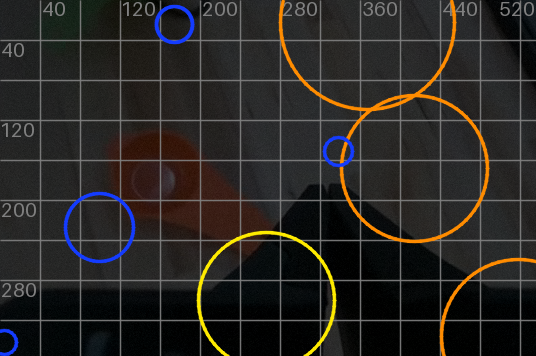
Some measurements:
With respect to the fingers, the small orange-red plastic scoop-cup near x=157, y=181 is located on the left.
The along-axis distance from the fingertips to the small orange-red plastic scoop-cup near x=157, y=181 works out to 18 centimeters.
